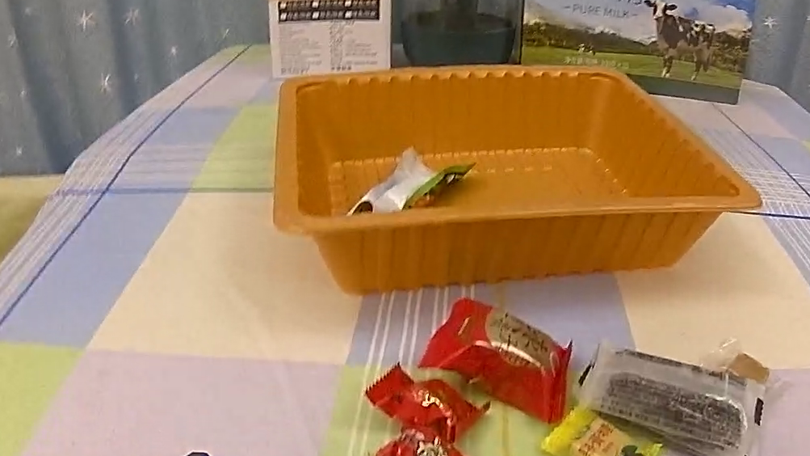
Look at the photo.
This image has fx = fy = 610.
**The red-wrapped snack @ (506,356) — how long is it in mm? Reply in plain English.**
Based on the photo, the length of the red-wrapped snack @ (506,356) is estimated at 63 millimetres.

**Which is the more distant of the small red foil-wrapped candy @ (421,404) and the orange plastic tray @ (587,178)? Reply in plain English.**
Between the orange plastic tray @ (587,178) and the small red foil-wrapped candy @ (421,404), the one that lies farther from the camera is the orange plastic tray.

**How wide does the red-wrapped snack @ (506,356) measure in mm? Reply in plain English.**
Edge to edge, the red-wrapped snack @ (506,356) spans 35 millimetres.

